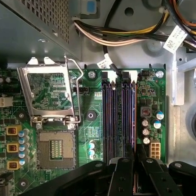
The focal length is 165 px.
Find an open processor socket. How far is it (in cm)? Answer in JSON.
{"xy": [56, 148], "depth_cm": 17.7}
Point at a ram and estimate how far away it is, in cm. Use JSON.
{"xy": [133, 116], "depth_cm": 16.4}
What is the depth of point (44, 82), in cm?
17.6
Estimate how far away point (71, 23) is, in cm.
15.1
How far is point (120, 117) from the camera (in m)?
0.171
